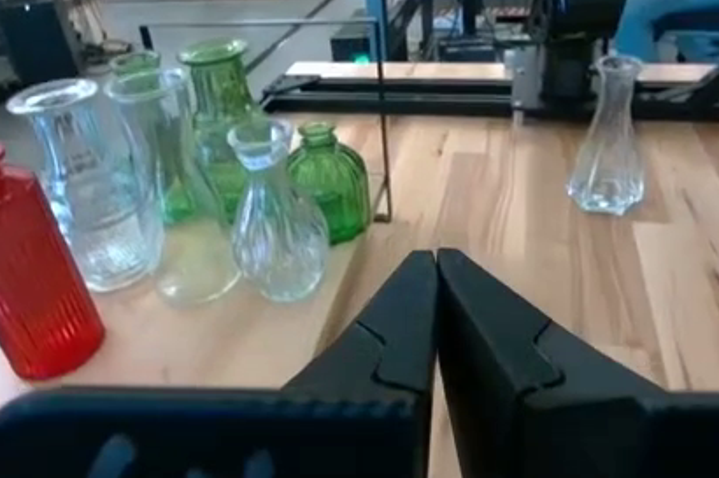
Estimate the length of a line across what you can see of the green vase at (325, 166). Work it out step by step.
True size ≈ 8.8 cm
Endpoints: (302, 128), (364, 230)
Size in pixels = √((364 − 302)² + (230 − 128)²) = 119 px
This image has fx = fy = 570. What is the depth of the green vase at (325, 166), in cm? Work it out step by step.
Distance from the camera = focal length × true size / size in pixels = 570 × 8.8 / 119 = 42.2 cm
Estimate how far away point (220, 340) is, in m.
0.338
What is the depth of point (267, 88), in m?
0.767
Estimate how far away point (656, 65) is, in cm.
76.0
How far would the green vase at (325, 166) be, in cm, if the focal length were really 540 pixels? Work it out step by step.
Distance from the camera = focal length × true size / size in pixels = 540 × 8.8 / 119 = 39.9 cm
